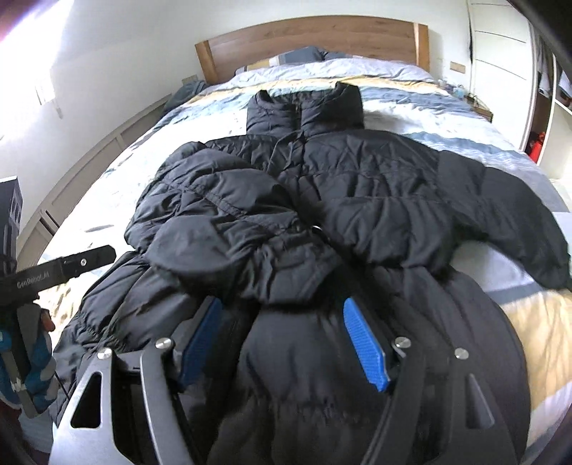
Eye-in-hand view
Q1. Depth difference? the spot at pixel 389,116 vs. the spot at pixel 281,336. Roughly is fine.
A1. ~38 centimeters

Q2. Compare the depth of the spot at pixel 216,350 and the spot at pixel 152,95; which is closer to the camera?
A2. The spot at pixel 216,350

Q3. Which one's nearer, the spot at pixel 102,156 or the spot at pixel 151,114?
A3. The spot at pixel 102,156

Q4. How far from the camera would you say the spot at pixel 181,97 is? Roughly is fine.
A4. ~137 centimeters

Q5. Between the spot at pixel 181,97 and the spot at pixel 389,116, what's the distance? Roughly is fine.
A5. ~163 centimeters

